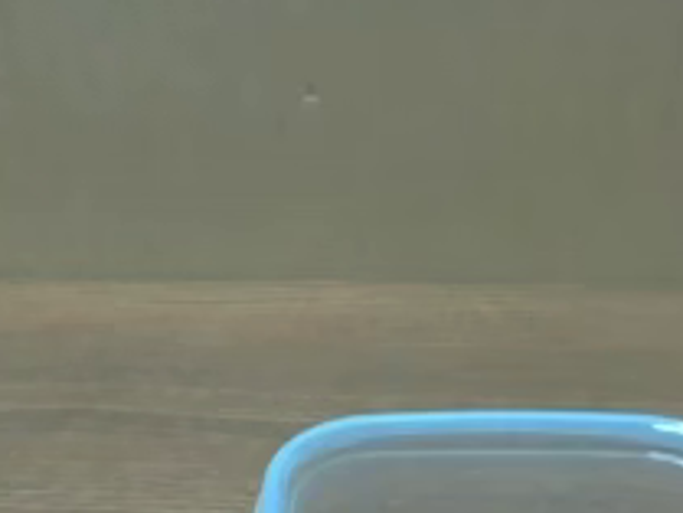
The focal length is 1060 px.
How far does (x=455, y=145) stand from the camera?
0.606 meters

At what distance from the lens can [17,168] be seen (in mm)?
603

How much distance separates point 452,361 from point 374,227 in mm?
111

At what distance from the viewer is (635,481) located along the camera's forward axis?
356 millimetres

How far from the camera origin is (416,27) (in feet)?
1.898

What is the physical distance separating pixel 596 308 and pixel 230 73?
241mm

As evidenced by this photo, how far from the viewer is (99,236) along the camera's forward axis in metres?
0.621

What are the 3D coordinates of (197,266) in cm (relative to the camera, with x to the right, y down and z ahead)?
(-8.7, 0.6, 63.0)

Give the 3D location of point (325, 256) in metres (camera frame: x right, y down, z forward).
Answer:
(-0.011, 0.000, 0.631)

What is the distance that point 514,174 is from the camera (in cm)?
61.4

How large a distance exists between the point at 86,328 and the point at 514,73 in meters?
0.269

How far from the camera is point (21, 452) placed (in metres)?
0.455

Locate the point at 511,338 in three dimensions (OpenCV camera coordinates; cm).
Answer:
(8.7, 4.3, 57.2)

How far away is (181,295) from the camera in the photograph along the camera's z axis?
24.06 inches

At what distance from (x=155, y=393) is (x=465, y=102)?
23.5 centimetres

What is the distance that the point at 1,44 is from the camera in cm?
57.3

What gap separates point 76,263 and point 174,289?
0.063 m

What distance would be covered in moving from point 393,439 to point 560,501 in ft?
0.197
